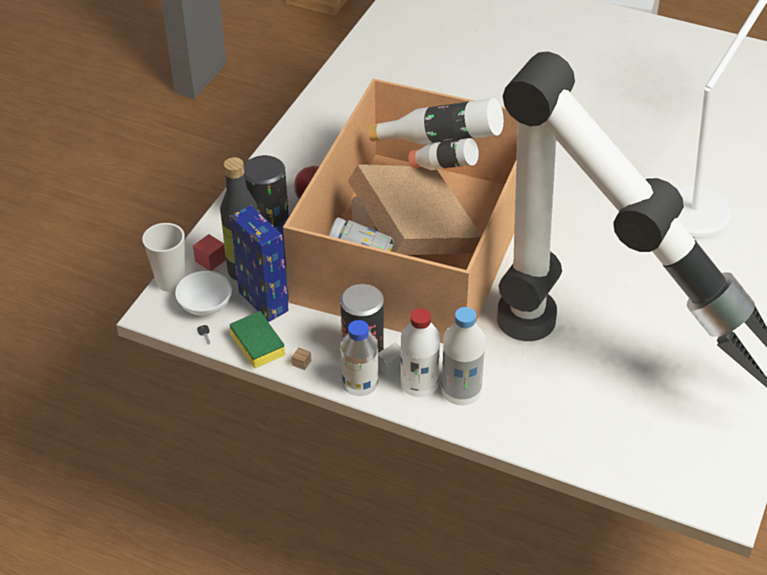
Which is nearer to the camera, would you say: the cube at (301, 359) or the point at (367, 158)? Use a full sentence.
From the camera's viewpoint, the closer of the cube at (301, 359) and the point at (367, 158) is the cube at (301, 359).
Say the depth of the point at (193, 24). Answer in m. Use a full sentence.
In this image, the depth of the point at (193, 24) is roughly 3.44 meters.
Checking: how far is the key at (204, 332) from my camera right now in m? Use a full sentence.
The scene depth at the key at (204, 332) is 2.18 meters.
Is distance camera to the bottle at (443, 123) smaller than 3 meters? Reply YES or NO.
YES
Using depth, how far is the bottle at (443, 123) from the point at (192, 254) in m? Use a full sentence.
The direct distance between the bottle at (443, 123) and the point at (192, 254) works out to 0.48 meters.
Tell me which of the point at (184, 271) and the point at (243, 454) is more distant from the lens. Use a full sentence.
Of the point at (184, 271) and the point at (243, 454), the one with the larger depth is the point at (243, 454).
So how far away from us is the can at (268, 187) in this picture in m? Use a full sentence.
The picture puts the can at (268, 187) at a depth of 2.28 meters.
